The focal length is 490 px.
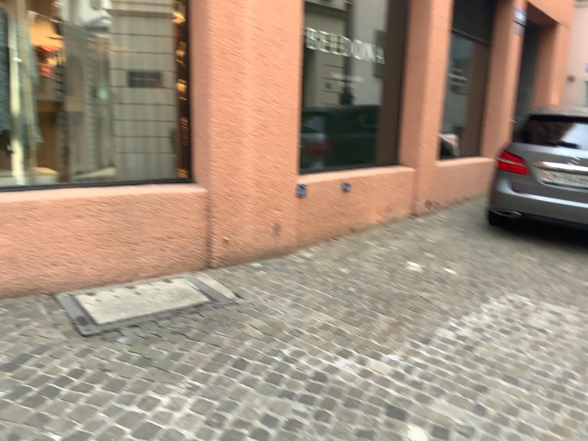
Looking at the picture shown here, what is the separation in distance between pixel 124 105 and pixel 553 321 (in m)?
3.56

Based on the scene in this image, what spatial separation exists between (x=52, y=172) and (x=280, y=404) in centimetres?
255

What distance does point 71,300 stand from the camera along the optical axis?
10.2ft

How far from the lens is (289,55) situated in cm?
393

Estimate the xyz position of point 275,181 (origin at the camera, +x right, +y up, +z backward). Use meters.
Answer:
(-0.11, 0.33, -4.11)

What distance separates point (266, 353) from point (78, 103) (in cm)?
232

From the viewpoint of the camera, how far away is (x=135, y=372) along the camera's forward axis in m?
2.36

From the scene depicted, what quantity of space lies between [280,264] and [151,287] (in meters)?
1.13

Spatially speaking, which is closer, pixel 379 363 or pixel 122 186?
pixel 379 363

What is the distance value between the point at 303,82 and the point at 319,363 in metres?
2.95

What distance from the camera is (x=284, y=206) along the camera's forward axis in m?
4.24

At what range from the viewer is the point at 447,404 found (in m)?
2.40

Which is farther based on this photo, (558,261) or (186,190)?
(558,261)

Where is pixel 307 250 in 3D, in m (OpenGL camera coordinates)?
(0.17, -0.28, -4.57)

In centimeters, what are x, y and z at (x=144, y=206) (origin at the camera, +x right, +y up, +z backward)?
(-104, 10, -353)

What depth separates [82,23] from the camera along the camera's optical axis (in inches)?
137

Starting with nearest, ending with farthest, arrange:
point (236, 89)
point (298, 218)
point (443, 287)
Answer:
1. point (236, 89)
2. point (443, 287)
3. point (298, 218)

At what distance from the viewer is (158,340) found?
2.69 metres

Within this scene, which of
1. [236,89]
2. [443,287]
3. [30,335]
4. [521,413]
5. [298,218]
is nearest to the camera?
[521,413]

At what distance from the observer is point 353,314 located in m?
3.30

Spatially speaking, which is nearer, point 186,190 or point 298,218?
point 186,190

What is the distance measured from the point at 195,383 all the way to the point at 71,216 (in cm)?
159

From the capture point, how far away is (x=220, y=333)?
2.83m
